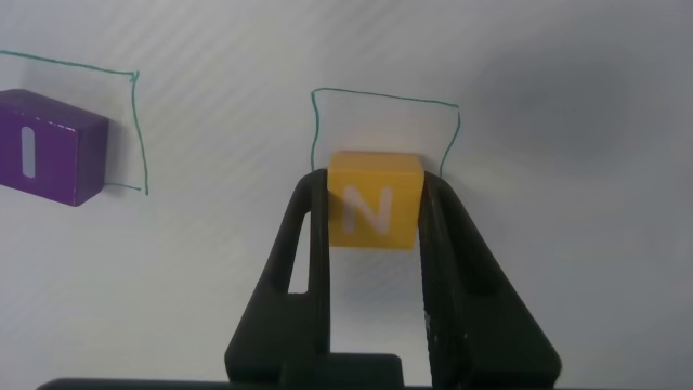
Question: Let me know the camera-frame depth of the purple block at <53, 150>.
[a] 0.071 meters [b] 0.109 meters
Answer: b

